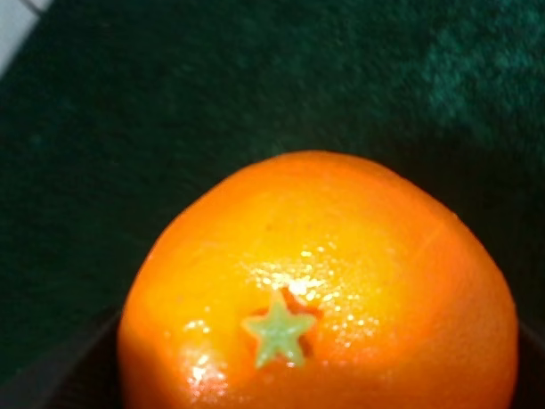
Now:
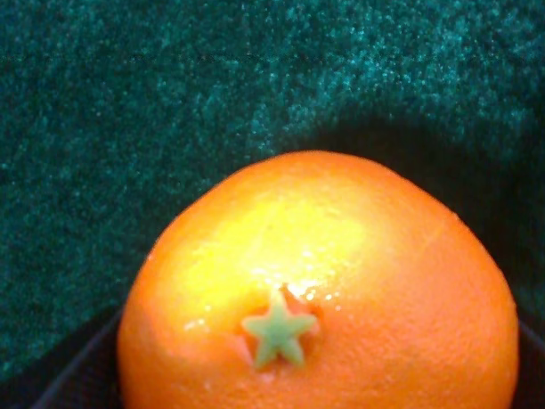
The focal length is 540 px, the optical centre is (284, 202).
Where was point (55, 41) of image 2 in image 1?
hidden
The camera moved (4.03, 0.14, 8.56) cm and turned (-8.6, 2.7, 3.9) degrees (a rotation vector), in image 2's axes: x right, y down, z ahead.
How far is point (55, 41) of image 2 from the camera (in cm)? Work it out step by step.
In image 1: hidden, so can't triangulate
Estimated depth ≈ 16.1 cm
